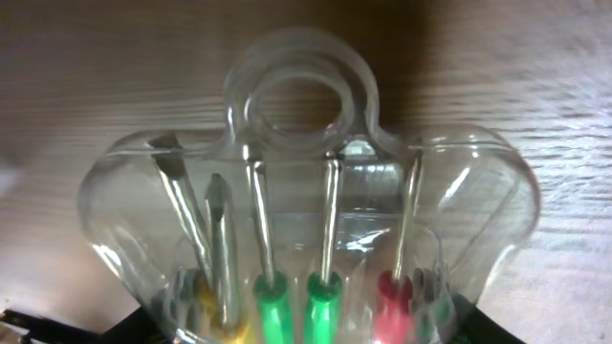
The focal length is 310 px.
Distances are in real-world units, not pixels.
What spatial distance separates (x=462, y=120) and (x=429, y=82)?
0.044 ft

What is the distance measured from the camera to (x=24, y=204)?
0.661 ft

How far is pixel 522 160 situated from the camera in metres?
0.080

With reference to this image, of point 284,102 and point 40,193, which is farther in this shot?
point 40,193

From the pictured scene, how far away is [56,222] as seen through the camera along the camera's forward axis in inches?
8.13

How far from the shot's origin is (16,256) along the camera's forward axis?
30.0cm

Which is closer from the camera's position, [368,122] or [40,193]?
[368,122]

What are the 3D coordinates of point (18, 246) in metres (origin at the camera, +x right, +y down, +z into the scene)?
(-0.254, 0.067, 0.274)

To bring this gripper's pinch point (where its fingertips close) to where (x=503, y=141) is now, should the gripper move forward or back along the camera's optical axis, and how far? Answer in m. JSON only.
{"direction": "back", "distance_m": 0.017}

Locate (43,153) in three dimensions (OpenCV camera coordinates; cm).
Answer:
(-12.6, -0.8, 14.8)

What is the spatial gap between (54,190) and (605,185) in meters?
0.237

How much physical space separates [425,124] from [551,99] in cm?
2.7

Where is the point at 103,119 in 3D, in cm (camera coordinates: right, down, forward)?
(-7.6, -2.0, 11.8)

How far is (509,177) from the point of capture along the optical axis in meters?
0.083

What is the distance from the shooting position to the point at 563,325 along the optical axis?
0.122m

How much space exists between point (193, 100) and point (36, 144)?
0.339ft

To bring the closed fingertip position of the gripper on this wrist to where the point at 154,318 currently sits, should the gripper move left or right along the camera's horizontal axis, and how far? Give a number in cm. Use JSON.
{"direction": "left", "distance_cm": 3.1}

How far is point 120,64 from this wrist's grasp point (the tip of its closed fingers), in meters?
0.089

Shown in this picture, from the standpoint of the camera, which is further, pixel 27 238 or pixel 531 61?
pixel 27 238

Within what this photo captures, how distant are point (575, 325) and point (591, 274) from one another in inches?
1.43

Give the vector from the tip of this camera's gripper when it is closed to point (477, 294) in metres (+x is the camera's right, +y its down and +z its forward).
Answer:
(0.070, 0.015, 0.029)

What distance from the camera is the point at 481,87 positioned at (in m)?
0.071

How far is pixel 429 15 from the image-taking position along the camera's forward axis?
64mm

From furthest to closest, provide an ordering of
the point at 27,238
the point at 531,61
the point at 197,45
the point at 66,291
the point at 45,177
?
the point at 66,291, the point at 27,238, the point at 45,177, the point at 197,45, the point at 531,61

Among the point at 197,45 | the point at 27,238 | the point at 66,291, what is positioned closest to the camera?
the point at 197,45

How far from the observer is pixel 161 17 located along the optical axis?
82 mm

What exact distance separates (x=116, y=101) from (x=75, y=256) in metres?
0.205
